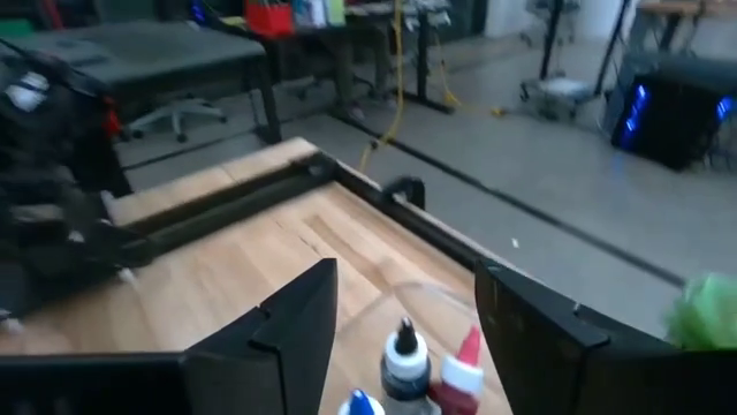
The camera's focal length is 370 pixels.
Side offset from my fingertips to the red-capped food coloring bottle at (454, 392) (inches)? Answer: Right by 1.5 in
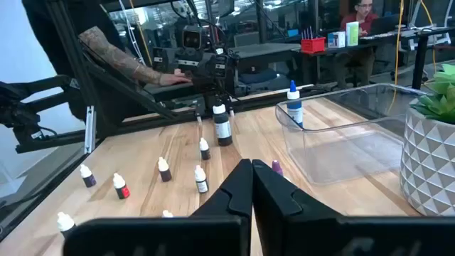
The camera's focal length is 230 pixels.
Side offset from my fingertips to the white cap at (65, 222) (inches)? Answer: Left by 9.5 in
